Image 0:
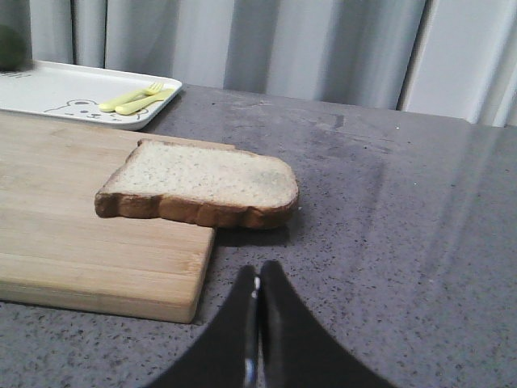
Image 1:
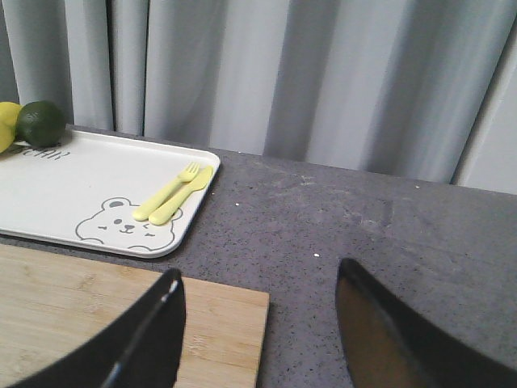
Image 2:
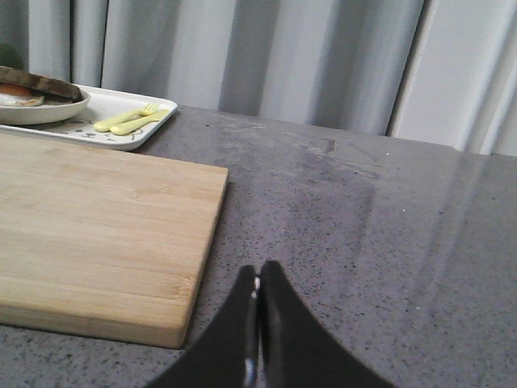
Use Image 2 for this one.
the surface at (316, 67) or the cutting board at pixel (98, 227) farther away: the surface at (316, 67)
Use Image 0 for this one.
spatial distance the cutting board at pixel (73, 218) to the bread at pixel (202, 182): 89 mm
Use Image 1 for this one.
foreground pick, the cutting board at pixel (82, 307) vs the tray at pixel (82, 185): the cutting board
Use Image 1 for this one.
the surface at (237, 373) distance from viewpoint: 312 mm
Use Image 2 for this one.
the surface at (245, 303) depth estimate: 89 mm
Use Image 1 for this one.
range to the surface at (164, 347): 88 mm
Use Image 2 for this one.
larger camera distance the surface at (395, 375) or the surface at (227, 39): the surface at (227, 39)
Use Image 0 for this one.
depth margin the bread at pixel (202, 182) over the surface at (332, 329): 72 mm
